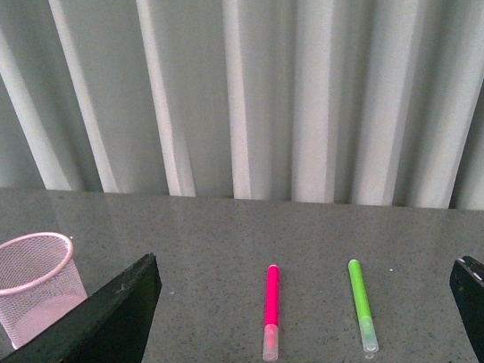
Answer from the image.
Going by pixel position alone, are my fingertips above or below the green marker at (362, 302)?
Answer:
above
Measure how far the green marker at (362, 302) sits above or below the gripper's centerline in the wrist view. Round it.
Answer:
down 27 centimeters
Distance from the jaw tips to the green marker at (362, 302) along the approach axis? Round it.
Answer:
22 centimeters
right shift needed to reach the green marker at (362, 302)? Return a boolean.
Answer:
true
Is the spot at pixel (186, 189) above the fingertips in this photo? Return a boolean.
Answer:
true
